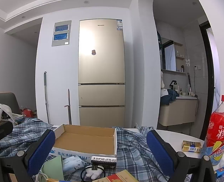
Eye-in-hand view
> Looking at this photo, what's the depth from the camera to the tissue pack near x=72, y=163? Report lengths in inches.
~8.4 inches
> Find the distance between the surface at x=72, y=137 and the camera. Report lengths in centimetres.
~40.3 centimetres
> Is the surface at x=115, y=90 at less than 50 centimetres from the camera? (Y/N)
N
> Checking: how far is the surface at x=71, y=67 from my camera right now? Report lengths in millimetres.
~1650 millimetres
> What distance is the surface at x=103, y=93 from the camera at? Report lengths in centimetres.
~120.0 centimetres
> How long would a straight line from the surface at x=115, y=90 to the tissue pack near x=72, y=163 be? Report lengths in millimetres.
~1021 millimetres
